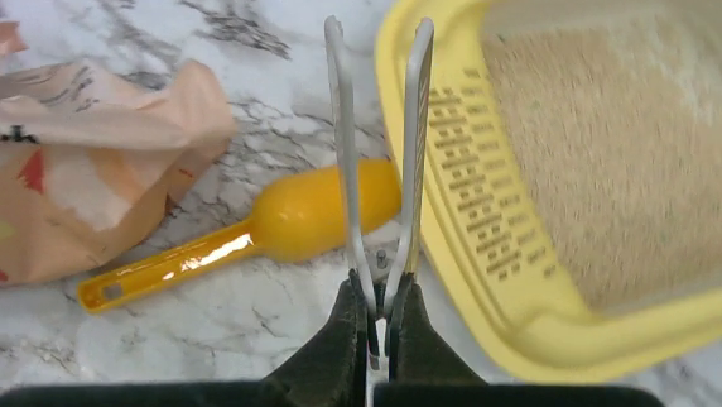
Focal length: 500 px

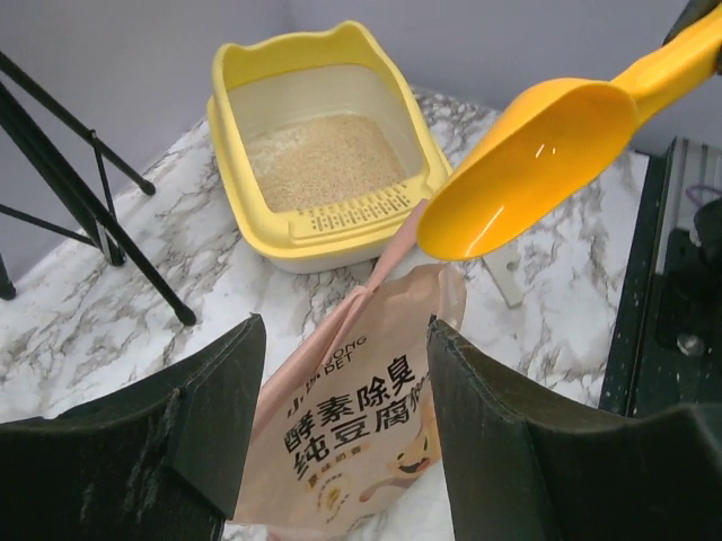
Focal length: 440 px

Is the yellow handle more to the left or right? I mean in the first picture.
left
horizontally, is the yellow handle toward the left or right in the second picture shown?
right
